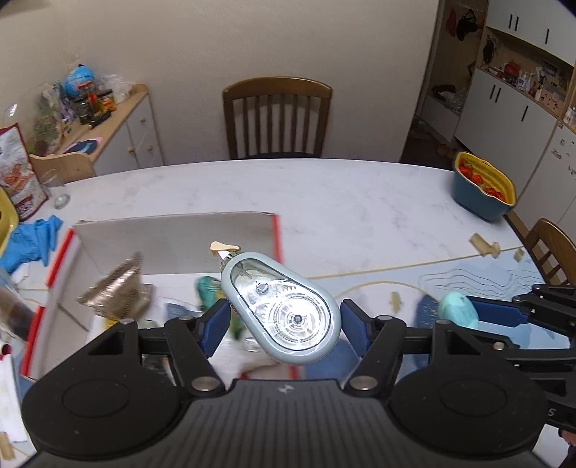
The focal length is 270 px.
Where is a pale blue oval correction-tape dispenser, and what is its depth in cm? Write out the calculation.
Position in the image: (281, 306)
Endpoints: (221, 278), (334, 344)
Apparent size = sqrt((334 - 221)^2 + (344 - 278)^2) = 131 px
Actual size ≈ 7.6 cm
Depth = focal length * actual size / apparent size = 270 * 7.6 / 131 = 15.7 cm
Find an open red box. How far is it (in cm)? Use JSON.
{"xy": [54, 266], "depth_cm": 23.5}
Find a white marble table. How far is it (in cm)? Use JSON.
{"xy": [360, 202], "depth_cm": 49.6}
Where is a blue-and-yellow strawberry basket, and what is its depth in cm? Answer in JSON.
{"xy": [482, 191], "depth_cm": 43.2}
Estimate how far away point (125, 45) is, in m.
0.73
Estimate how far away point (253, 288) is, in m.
0.16
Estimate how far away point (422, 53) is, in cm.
93.2
